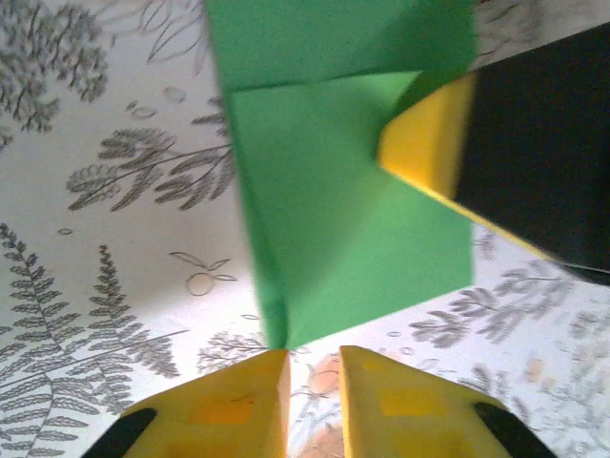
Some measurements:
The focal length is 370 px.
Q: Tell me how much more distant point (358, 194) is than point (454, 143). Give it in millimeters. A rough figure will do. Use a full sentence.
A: Compared with point (454, 143), point (358, 194) is farther from the lens by 34 mm.
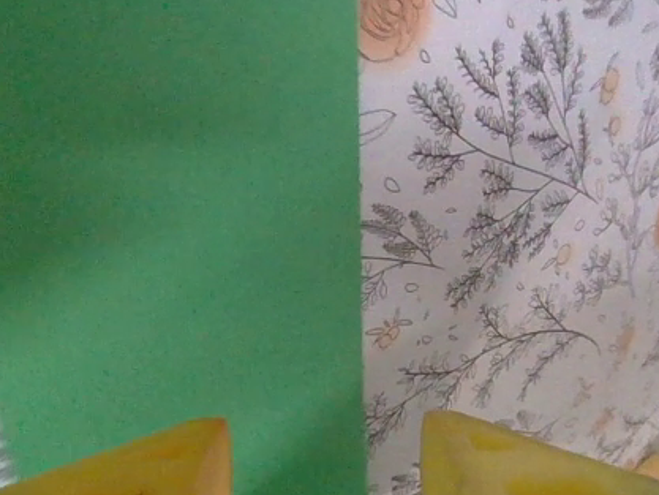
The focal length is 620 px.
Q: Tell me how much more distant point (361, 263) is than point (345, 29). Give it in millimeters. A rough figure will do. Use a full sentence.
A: Compared with point (345, 29), point (361, 263) is farther from the lens by 30 mm.
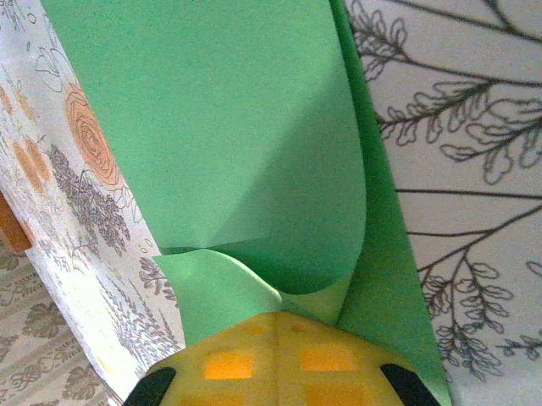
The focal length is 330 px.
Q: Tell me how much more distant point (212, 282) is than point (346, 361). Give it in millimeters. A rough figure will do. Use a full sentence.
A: Compared with point (346, 361), point (212, 282) is farther from the lens by 44 mm.
